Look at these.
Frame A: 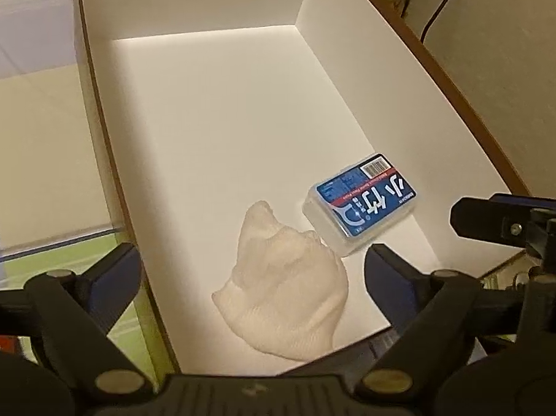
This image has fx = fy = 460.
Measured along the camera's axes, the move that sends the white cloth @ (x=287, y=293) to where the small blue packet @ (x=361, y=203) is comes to 6 cm to the right, 5 cm up and 7 cm forward.
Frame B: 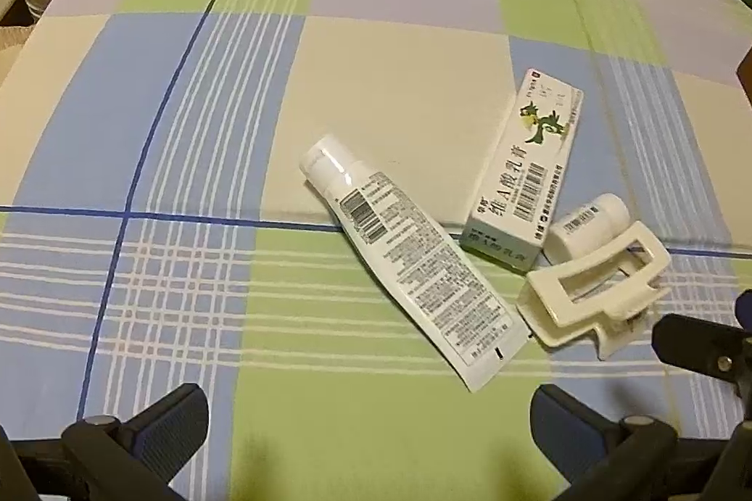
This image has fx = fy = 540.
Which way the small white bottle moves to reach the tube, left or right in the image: left.
